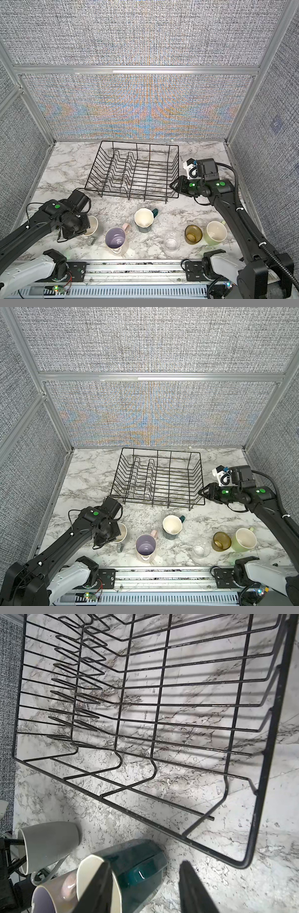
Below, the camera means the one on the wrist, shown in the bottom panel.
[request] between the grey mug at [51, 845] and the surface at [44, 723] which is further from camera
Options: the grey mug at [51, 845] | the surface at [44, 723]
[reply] the surface at [44, 723]
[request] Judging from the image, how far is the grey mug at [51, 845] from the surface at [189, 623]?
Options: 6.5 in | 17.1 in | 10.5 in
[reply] 17.1 in
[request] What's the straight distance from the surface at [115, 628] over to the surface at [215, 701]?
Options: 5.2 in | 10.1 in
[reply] 10.1 in
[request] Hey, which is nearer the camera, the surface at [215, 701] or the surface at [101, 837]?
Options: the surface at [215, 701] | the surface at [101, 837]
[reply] the surface at [215, 701]
